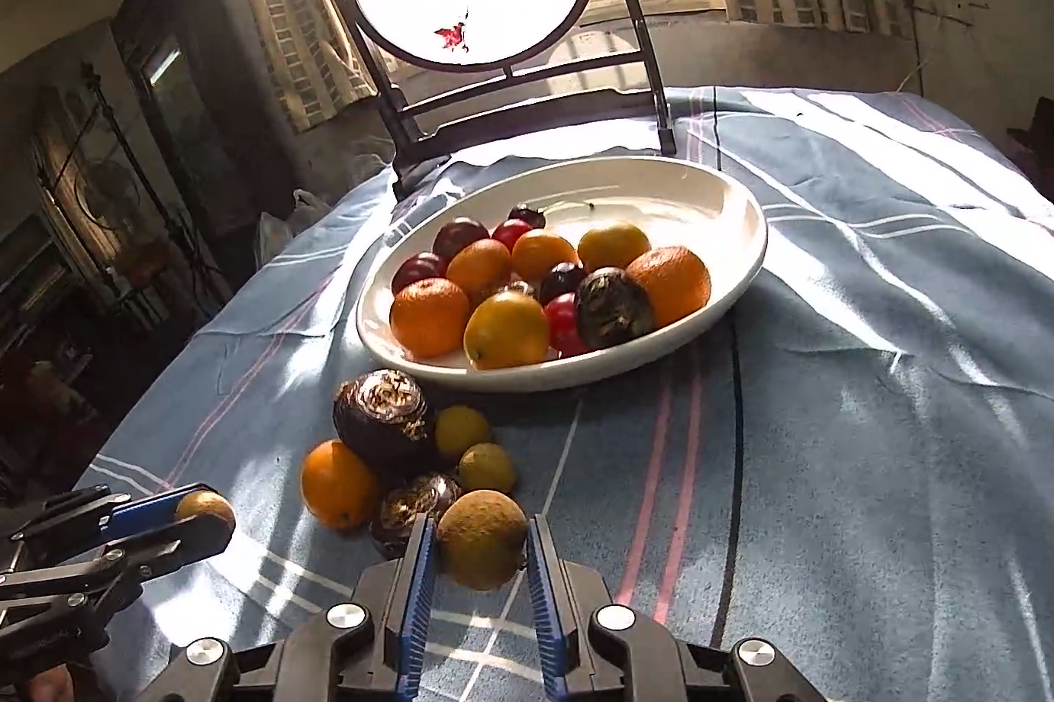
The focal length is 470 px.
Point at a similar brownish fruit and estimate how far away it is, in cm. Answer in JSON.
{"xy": [484, 558], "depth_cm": 11.9}
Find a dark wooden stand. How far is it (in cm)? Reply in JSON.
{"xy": [530, 115], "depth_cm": 49.8}
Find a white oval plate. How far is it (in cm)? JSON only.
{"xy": [671, 196], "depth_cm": 29.2}
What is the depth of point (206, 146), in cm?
135.6
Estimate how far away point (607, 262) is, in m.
0.234
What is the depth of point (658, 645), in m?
0.070
